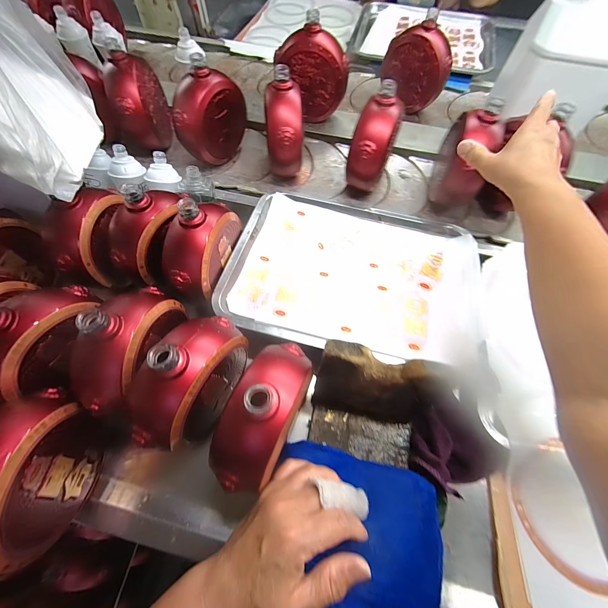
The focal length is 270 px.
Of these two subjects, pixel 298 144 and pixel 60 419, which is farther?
pixel 298 144

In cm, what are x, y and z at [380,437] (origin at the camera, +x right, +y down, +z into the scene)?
(9.1, 15.9, 32.2)

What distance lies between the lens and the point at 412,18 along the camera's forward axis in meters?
0.754

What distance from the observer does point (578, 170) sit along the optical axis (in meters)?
0.542

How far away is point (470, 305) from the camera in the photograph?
36.3 centimetres

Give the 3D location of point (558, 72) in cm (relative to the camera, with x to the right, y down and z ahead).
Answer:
(38.0, -34.5, 40.5)

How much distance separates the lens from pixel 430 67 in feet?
1.773

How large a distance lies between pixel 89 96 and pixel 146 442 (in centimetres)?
44.4

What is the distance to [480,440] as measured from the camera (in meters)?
0.323

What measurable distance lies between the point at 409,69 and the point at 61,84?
1.963 ft

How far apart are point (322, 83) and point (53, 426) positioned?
2.105 feet

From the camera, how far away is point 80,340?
25.1 cm

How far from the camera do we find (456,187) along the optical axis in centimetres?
44.2

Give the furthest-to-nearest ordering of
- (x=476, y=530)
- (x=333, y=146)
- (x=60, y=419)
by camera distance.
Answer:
(x=333, y=146) → (x=476, y=530) → (x=60, y=419)

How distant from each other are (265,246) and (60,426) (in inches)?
12.03

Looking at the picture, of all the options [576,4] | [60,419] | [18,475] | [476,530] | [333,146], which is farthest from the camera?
[333,146]

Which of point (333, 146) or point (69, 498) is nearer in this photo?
point (69, 498)

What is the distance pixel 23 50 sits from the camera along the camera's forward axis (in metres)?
0.275

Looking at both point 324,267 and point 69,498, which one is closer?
point 69,498

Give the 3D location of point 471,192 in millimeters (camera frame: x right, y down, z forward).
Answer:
(267, -178, 432)

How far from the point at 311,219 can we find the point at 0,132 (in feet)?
1.159

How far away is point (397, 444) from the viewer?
1.053ft

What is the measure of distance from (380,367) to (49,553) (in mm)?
690
